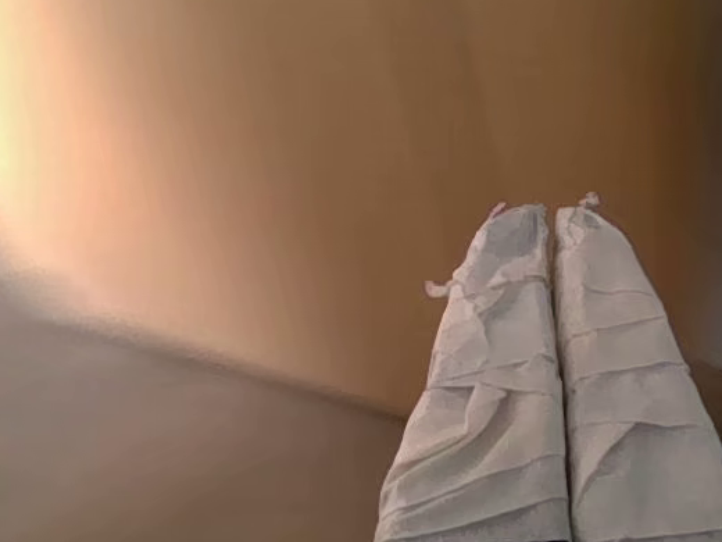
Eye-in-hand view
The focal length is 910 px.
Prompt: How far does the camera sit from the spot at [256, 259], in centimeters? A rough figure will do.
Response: It's about 84 cm away.

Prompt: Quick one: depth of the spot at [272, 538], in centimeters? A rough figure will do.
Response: I'd estimate 91 cm.

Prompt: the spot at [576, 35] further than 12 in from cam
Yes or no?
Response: Yes

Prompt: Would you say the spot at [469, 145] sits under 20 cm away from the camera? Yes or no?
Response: No

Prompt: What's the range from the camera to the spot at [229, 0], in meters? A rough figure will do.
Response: I'd estimate 0.58 m.

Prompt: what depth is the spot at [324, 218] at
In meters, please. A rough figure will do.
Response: I'd say 0.73 m.

